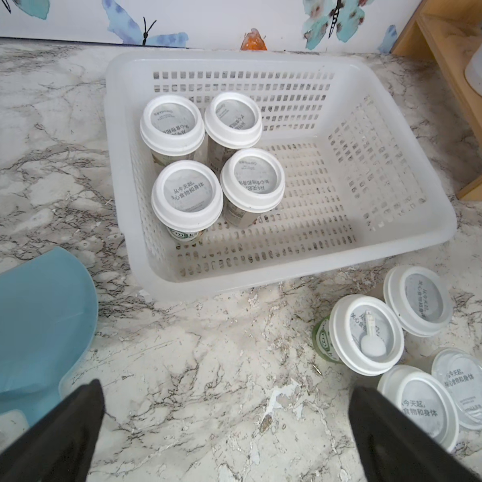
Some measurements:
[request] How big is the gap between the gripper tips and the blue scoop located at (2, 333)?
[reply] 10.7 in from the fingertips.
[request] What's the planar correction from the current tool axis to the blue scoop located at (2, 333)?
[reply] Go 8.4 in to the left and 3.9 in down.
